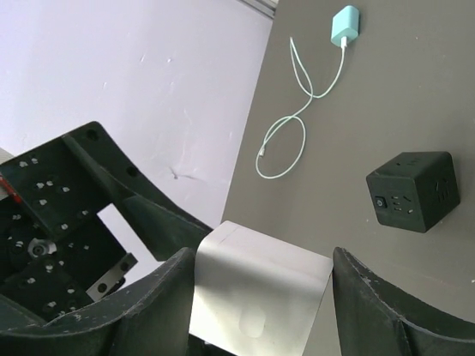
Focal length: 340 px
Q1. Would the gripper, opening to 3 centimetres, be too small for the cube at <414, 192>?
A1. Yes.

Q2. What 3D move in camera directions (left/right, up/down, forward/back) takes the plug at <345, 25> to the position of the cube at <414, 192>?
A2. Right: 1.4 centimetres; down: 27.0 centimetres; back: 21.7 centimetres.

